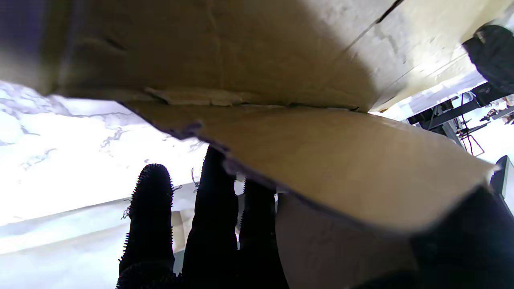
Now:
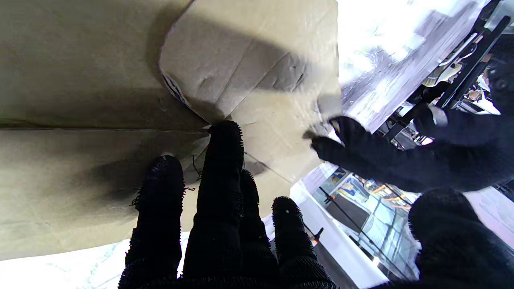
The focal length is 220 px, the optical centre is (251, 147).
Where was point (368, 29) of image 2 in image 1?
out of view
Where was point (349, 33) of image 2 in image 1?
out of view
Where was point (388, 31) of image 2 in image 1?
out of view
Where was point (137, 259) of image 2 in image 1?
on the gripper
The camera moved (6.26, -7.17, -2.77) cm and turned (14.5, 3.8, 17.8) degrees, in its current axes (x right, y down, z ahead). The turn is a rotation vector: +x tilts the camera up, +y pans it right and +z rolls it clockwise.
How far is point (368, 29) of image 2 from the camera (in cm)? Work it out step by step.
Same point in image 1: out of view, so can't triangulate
Estimated depth ≈ 17.5 cm
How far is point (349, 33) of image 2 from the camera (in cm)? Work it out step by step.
Same point in image 1: out of view, so can't triangulate
Estimated depth ≈ 16.1 cm
